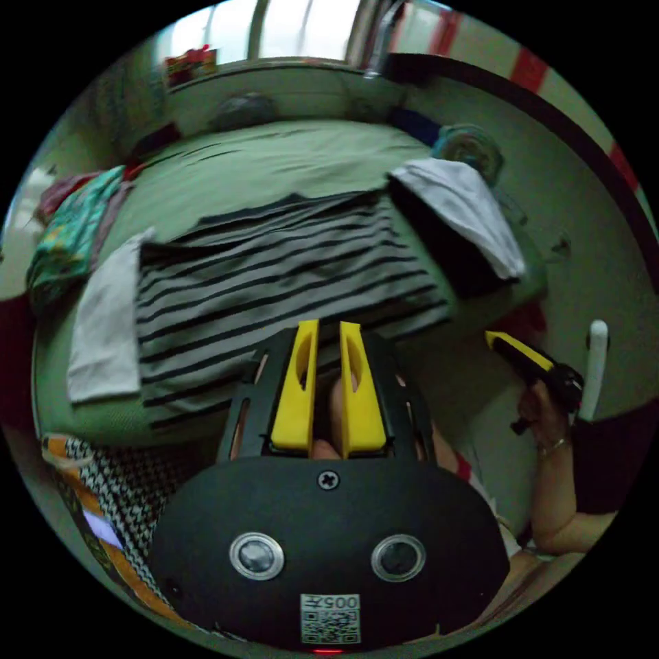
Measured from the camera, the surface at (167, 386) is 9 in away.
In camera coordinates, the surface at (217, 322) has a depth of 11 in.
The distance separating the surface at (217, 322) and the surface at (169, 290) is roughly 5 in.
Going straight from the surface at (189, 307) to the surface at (469, 436) covers 53 in.
From where the picture was taken, the surface at (214, 325) is about 11 in away.
Depth-wise, of the surface at (169, 290) and the surface at (475, 343), the nearer is the surface at (169, 290).
